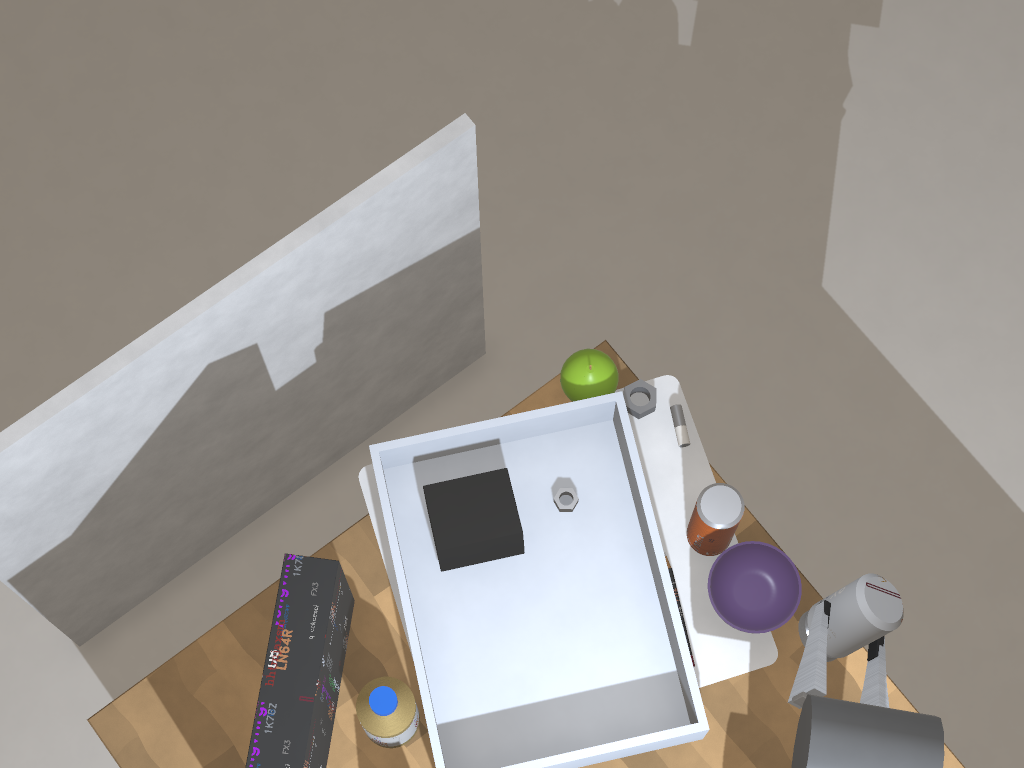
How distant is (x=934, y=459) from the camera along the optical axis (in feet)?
9.335

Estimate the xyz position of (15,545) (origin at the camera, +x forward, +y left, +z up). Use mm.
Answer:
(2267, 620, -202)

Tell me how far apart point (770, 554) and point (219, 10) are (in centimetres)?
153.6

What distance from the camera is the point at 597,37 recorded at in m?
3.091

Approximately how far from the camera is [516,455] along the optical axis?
2.158 m

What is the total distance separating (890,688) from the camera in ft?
6.792

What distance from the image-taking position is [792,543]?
280.2 centimetres

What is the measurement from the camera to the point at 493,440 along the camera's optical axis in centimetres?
214.3

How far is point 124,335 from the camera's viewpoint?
291.6cm

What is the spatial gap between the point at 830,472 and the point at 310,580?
3.847 feet

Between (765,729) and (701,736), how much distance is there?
82 millimetres

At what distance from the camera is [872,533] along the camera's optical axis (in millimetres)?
2807

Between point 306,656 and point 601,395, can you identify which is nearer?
point 306,656

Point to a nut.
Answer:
(644,389)

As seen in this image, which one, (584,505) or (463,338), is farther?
(463,338)

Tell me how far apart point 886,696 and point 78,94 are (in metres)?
1.854

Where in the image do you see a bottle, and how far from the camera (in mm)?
(388, 712), 1927 mm

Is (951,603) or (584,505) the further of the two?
(951,603)

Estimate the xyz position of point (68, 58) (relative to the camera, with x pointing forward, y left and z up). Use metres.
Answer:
(3.080, 0.753, 0.553)
